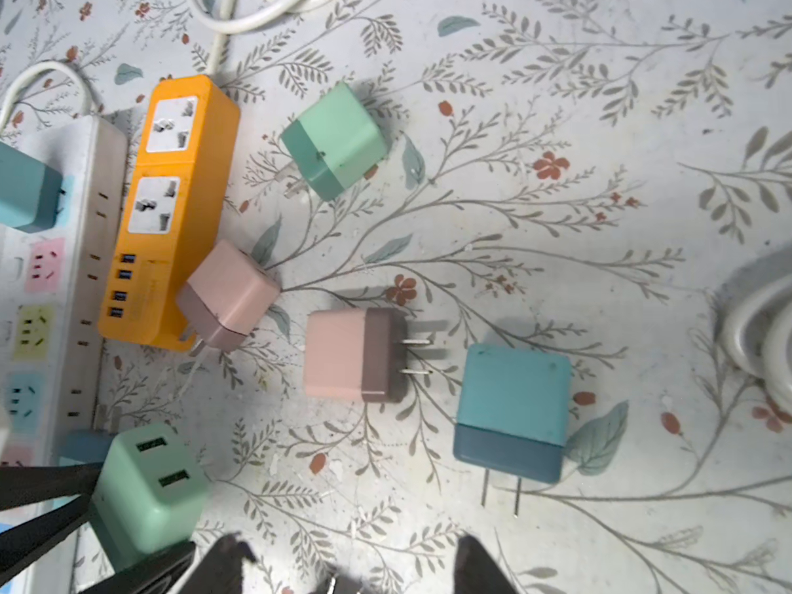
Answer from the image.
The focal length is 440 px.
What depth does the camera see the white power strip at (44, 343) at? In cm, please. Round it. approximately 28 cm
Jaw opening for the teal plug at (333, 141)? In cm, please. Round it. approximately 5 cm
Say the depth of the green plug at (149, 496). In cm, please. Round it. approximately 16 cm
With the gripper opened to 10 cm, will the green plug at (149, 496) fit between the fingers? yes
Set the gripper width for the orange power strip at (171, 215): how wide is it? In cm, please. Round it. approximately 6 cm
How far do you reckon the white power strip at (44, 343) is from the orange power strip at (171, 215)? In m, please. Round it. approximately 0.12 m
